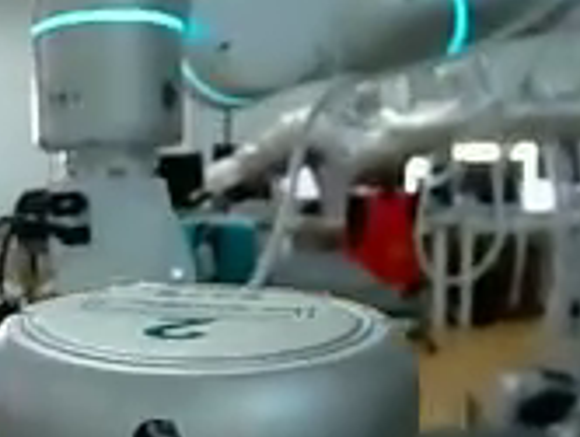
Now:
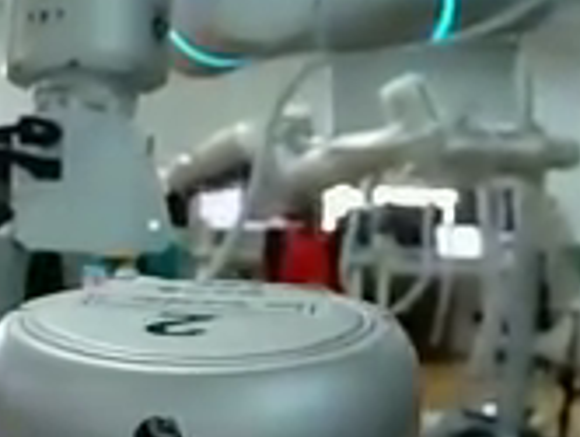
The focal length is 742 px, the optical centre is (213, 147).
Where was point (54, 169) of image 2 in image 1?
[83, 234]
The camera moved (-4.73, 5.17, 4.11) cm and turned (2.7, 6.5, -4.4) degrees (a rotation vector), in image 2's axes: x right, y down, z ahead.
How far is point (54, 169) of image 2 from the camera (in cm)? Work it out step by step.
Same point in image 1: (83, 234)
Lens distortion: small
With the camera's turn undone = (83, 234) rotated by (-2.7, -6.5, 4.4) degrees = (-15, 259)
Disparity in y = 259 - 169 = 90 px
Pixels from centre = 259 - 147 = 112 px
Depth = (focal length * move down - pixels from centre * move ahead) / disparity = (742 * 5.17 - 112 * 4.11) / 90 = (3836.14 - 460.32) / 90 = 3375.82 / 90 = 37.5 cm
